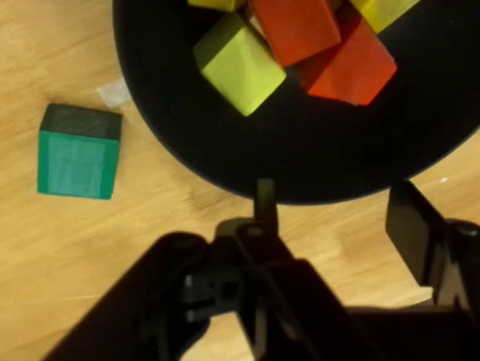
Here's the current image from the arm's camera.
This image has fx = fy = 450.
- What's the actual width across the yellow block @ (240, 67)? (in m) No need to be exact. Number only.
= 0.03
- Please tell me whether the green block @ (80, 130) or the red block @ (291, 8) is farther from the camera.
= green block
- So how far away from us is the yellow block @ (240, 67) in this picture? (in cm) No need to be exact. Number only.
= 20
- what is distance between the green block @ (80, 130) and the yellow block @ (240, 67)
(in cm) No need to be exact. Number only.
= 9
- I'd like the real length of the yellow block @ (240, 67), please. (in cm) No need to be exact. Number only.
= 4
